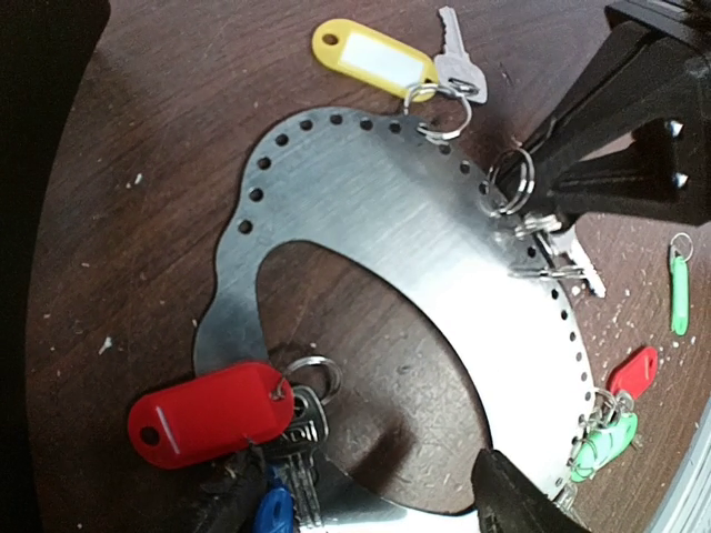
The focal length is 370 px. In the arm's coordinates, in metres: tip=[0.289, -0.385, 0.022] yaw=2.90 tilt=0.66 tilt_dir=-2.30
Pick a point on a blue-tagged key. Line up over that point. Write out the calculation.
Blue-tagged key: at (274, 513)
Spot straight below the gripper: (355, 455)
Error right in the image ~ -0.026 m
Error up in the image ~ -0.013 m
Image right, in the arm's axes = (cos(yaw), sin(yaw)) = (cos(2.90), sin(2.90)) = (-0.971, 0.239)
Image up, in the arm's axes = (-sin(yaw), cos(yaw)) = (-0.239, -0.971)
Move = error right * image right + error up * image up = -0.026 * (-0.971, 0.239) + (-0.013) * (-0.239, -0.971) = (0.028, 0.006) m
Target = tip + move = (0.289, -0.385) + (0.028, 0.006) = (0.317, -0.379) m
Length of the move = sqrt(0.028**2 + 0.006**2) = 0.029 m
Lined up before moving (within 0.02 m)? 0.029 >= 0.02, so no
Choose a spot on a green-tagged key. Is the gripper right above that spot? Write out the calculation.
Green-tagged key: at (603, 444)
Spot straight below the gripper: (355, 455)
Error right in the image ~ 0.120 m
Error up in the image ~ -0.019 m, after correcting for the viewing angle (in raw pixels, the point is above the landing spot)
Image right, in the arm's axes = (cos(yaw), sin(yaw)) = (cos(2.90), sin(2.90)) = (-0.971, 0.239)
Image up, in the arm's axes = (-sin(yaw), cos(yaw)) = (-0.239, -0.971)
Move = error right * image right + error up * image up = 0.120 * (-0.971, 0.239) + (-0.019) * (-0.239, -0.971) = (-0.112, 0.047) m
Target = tip + move = (0.289, -0.385) + (-0.112, 0.047) = (0.177, -0.338) m
Length of the move = sqrt((-0.112)**2 + 0.047**2) = 0.121 m
Lined up (within 0.02 m)? 0.121 >= 0.02, so no
